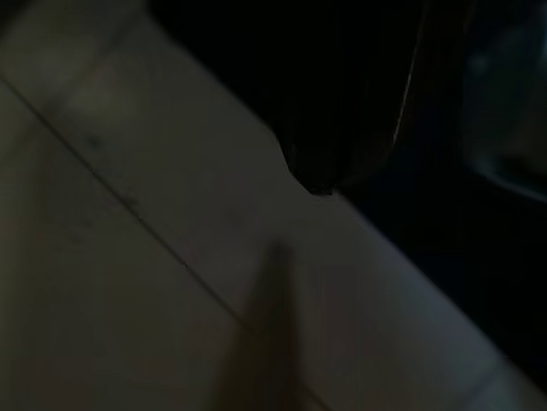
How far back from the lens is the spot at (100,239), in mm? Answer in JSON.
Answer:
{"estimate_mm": 703}
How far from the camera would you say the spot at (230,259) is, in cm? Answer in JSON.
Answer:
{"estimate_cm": 67.0}
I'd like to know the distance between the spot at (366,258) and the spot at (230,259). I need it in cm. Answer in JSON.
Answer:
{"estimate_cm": 15.6}
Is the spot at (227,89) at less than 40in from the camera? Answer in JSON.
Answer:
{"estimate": true}
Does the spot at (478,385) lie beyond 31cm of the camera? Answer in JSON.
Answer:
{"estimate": true}
